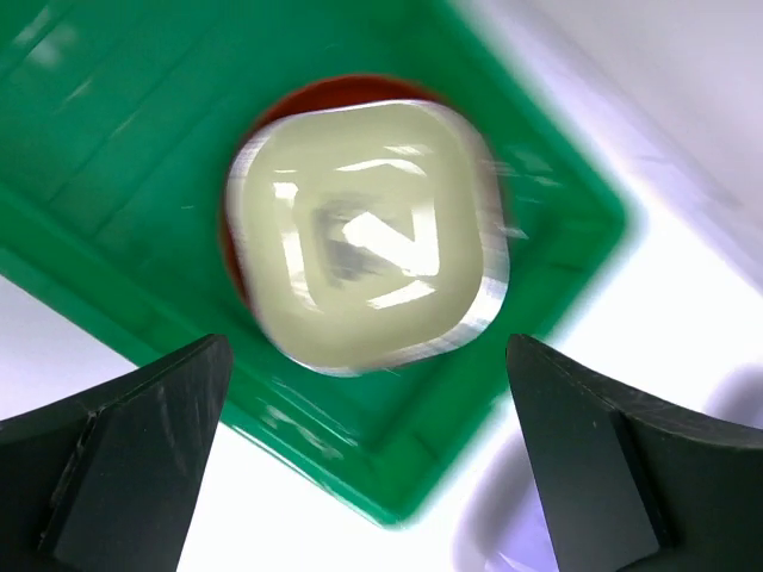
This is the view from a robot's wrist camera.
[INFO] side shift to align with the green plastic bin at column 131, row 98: Left 0.136 m
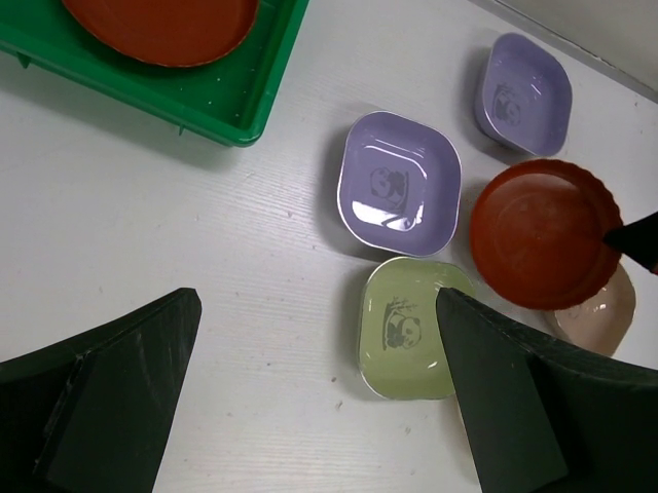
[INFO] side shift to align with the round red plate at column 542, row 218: Right 0.252 m
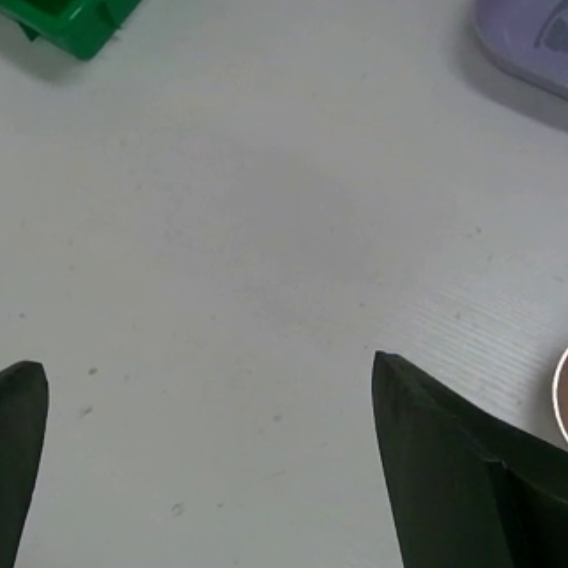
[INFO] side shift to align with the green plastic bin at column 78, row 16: Left 0.104 m
